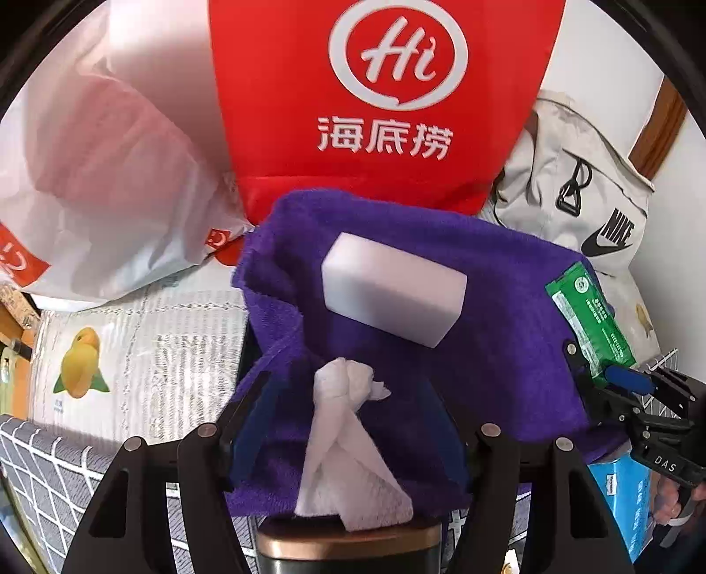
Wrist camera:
Q1. please estimate depth for the point at <411, 248>
(in m) A rough figure will do.
A1. 0.22

Q2. please estimate depth for the point at <138, 303>
(in m) A rough figure will do.
A2. 0.18

Q3. please estimate depth for the point at <227, 408>
(in m) A rough figure will do.
A3. 0.08

Q4. please estimate depth for the point at <253, 252>
(in m) A rough figure will do.
A4. 0.14

Q5. please estimate depth for the point at <378, 196>
(in m) A rough figure will do.
A5. 0.21

Q6. please estimate depth for the point at <523, 333>
(in m) A rough figure will do.
A6. 0.20

Q7. Depth of the point at <547, 367> from the viewer in m? A rough figure will do.
A7. 0.18

Q8. How far off is the point at <547, 367> from the point at <138, 303> in m? A rough figure will do.
A8. 0.35

